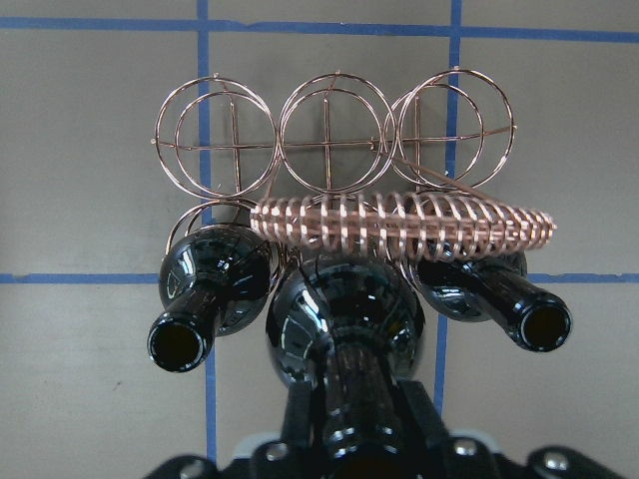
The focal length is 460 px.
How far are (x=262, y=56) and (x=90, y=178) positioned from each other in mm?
200

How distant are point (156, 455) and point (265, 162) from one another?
0.328 meters

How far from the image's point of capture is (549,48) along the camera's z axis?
1.449 feet

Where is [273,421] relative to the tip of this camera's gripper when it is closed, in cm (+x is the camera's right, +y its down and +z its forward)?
(-6.6, 13.5, 32.5)

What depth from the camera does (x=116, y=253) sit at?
0.451m

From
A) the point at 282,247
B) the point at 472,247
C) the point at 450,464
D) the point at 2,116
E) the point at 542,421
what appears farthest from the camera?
the point at 542,421

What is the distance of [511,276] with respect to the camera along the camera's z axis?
25.0cm

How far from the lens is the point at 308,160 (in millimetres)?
446

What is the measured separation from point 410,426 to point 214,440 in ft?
1.374

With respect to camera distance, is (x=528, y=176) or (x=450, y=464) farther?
(x=528, y=176)

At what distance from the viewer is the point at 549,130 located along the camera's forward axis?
17.85 inches

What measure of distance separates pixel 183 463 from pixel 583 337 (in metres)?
0.492

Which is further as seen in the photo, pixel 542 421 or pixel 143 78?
pixel 542 421

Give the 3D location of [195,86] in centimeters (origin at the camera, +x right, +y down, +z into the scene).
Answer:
(-12.2, -14.1, 43.2)

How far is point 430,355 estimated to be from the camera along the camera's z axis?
1.581 feet

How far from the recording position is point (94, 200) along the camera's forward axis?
44.3 centimetres

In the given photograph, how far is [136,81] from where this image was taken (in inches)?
16.86

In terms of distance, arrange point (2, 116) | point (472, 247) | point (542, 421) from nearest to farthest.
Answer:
point (472, 247) → point (2, 116) → point (542, 421)

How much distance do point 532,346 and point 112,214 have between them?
0.387 meters

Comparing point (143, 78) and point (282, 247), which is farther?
point (143, 78)

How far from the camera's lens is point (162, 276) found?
295 millimetres

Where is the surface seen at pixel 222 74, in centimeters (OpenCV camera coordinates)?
(-9.7, -15.2, 43.2)

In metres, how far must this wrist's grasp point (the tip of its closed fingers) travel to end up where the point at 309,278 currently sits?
0.067

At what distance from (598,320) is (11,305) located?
23.63 inches

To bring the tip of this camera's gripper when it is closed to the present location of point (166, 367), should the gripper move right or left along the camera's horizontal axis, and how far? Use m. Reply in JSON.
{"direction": "left", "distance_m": 0.082}

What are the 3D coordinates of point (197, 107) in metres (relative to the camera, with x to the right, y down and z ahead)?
(-0.121, -0.122, 0.435)

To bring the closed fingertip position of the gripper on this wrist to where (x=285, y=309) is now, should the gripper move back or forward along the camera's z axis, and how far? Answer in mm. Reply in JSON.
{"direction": "forward", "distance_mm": 47}
